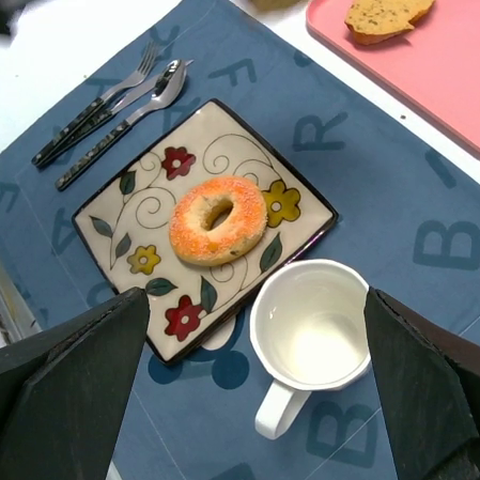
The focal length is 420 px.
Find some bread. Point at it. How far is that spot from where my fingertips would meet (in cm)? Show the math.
Where the fingertips would meet: at (256, 298), depth ≈ 14.9 cm
Bread: at (382, 13), depth ≈ 44.7 cm
Ahead = object depth - fingertip depth = 44.7 - 14.9 = 29.8 cm
Right of the fingertips ≈ 12.3 cm
Down from the fingertips ≈ -27.4 cm
Distance = √(ahead² + right² + down²) = √(29.8² + 12.3² + (-27.4)²) = 42.3 cm
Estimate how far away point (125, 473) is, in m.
0.364
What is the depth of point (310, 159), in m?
0.431
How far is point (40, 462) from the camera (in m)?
0.077
